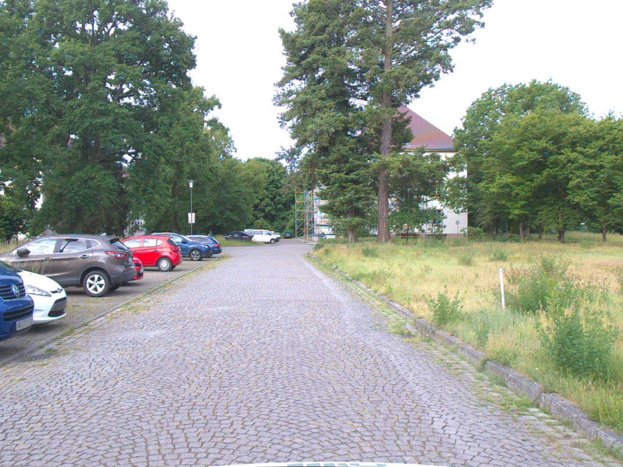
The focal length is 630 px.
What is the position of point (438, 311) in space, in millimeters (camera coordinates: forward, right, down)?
(9958, 2006, 1169)

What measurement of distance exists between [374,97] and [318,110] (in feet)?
14.9

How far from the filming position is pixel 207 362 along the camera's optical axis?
753 centimetres

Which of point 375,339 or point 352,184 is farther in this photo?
point 352,184

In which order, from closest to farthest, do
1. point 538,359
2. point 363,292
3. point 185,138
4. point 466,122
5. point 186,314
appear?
point 538,359, point 186,314, point 363,292, point 185,138, point 466,122

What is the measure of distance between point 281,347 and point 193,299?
7.27m

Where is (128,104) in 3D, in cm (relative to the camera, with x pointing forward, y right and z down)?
(6065, -1773, -1187)

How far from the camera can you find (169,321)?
11527 millimetres

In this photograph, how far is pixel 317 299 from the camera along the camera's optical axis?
14.8 meters

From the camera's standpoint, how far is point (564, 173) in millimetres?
50017

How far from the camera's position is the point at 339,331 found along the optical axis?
10.1 m

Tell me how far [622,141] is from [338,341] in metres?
41.5

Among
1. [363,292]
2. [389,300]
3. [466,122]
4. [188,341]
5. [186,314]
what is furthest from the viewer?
[466,122]

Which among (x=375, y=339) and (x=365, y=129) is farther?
(x=365, y=129)

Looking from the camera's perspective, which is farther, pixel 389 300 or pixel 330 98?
pixel 330 98

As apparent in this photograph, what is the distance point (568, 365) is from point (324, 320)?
18.2ft

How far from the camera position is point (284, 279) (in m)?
21.1

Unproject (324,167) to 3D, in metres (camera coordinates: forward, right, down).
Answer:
(50.76, 1.06, -5.06)

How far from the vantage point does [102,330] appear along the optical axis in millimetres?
11045

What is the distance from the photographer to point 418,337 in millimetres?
9658

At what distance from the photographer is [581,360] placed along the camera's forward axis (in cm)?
594

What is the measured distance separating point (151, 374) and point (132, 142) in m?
48.9

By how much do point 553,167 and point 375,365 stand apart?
51325 mm
